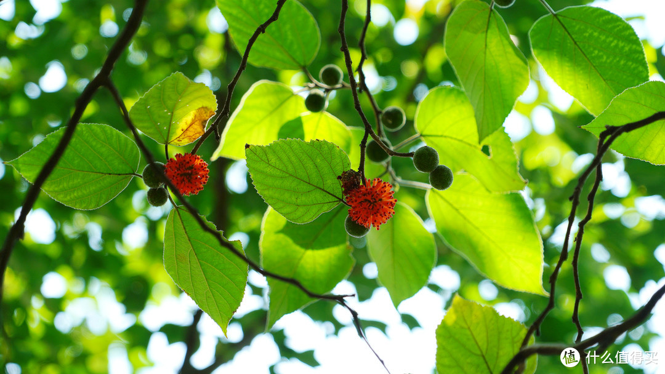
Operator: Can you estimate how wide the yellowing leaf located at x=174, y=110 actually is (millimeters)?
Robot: Around 52 millimetres
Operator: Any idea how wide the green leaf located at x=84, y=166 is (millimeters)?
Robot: Around 53 millimetres
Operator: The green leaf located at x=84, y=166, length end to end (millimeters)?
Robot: Around 81 millimetres
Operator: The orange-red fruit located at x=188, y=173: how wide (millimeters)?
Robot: Around 25 millimetres
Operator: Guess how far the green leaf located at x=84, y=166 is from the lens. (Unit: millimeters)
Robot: Around 364 millimetres
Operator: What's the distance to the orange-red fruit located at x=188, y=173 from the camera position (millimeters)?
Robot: Around 381 millimetres
